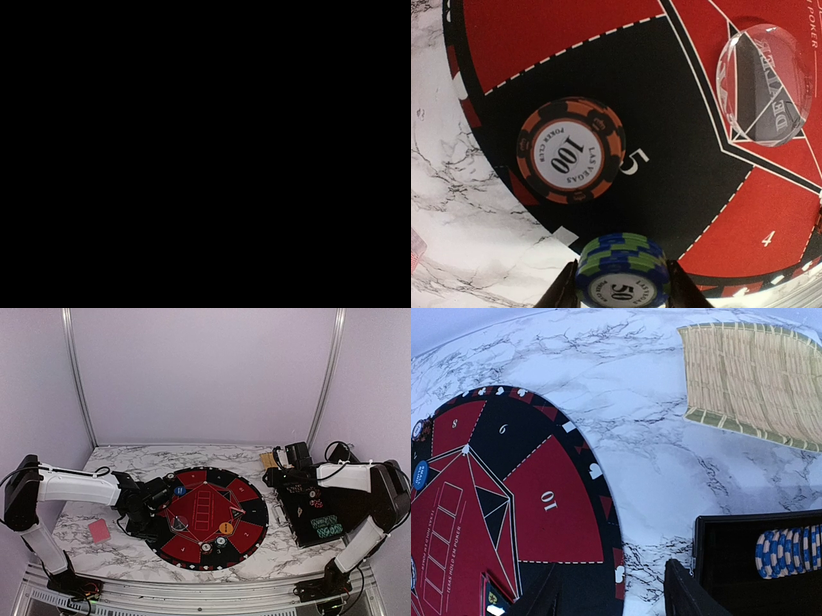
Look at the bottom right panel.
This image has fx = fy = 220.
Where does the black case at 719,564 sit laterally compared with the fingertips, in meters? right by 0.078 m
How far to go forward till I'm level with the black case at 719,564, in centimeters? ~2.8 cm
